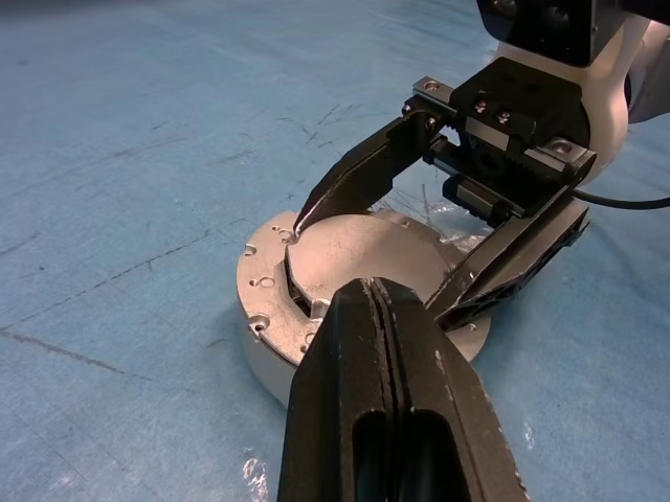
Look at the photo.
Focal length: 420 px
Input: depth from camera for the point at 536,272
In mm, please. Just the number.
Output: 141
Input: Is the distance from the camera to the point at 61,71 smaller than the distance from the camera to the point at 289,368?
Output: No.
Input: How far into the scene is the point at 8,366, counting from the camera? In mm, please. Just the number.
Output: 148
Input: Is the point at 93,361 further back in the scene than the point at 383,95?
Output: No.
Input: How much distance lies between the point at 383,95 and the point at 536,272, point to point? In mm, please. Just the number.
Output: 271
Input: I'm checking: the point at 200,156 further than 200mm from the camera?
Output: Yes.
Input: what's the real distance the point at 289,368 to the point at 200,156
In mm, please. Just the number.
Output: 176
